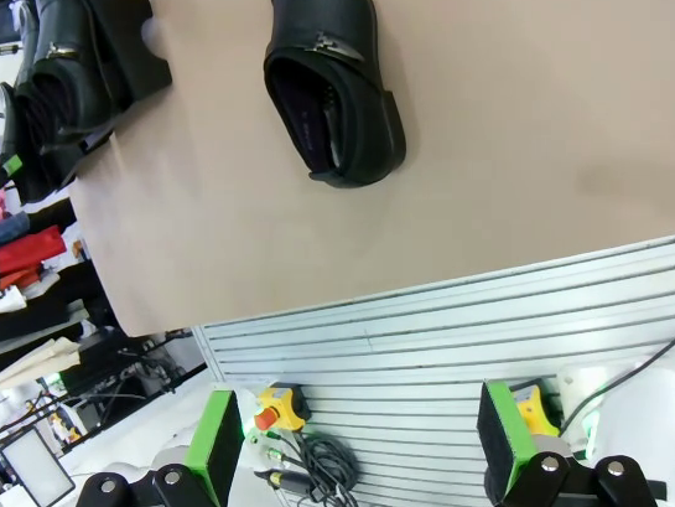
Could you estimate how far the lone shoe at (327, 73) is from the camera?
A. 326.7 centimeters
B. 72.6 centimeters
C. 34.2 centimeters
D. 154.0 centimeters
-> C. 34.2 centimeters
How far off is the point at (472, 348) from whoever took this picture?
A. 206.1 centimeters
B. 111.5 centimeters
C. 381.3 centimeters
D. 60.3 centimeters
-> D. 60.3 centimeters
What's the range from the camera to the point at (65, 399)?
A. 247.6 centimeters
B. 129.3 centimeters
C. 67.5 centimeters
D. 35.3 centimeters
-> A. 247.6 centimeters
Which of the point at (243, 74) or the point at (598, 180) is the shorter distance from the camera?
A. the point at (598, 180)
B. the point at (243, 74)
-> A. the point at (598, 180)
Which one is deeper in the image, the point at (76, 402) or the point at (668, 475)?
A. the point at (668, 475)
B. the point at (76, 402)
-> B. the point at (76, 402)
